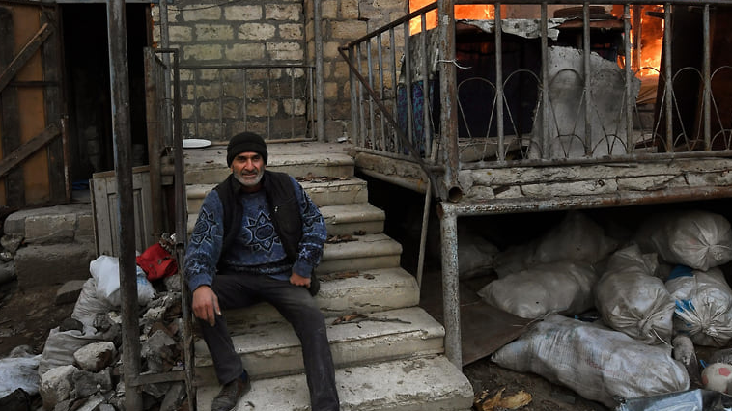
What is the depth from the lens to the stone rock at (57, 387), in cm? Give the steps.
Edges: (51, 368), (51, 410)
True span parallel to the image plane ≈ 31.2 cm
Span in the image = 410 - 368 = 42 px
Focal length ≈ 550 px
Distance = focal length * true span / span in the image = 550 * 31.2 / 42 = 408.6 cm
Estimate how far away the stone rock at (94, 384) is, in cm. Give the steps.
Edges: (73, 384), (111, 384)
True span parallel to the image plane ≈ 28.9 cm
Span in the image = 111 - 73 = 38 px
Distance = focal length * true span / span in the image = 550 * 28.9 / 38 = 418.3 cm
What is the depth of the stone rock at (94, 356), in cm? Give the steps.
Edges: (73, 355), (115, 354)
True span parallel to the image plane ≈ 34.1 cm
Span in the image = sqrt((115 - 73)^2 + (355 - 354)^2) = 42 px
Distance = focal length * true span / span in the image = 550 * 34.1 / 42 = 446.5 cm
